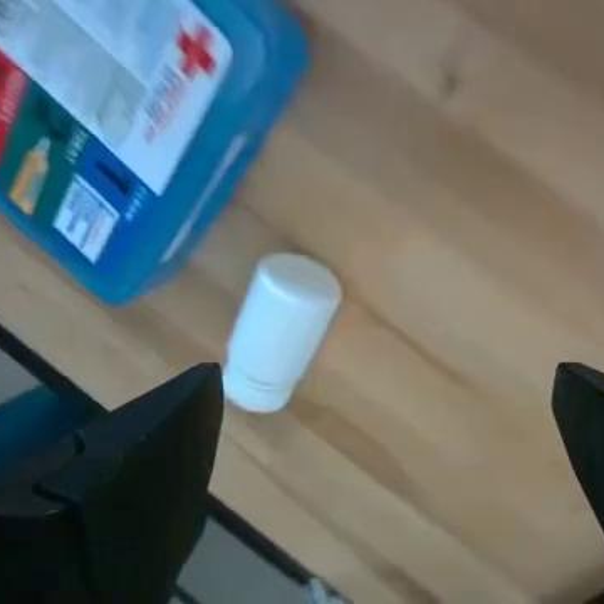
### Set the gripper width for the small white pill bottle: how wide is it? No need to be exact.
0.04m

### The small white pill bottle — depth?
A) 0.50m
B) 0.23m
B

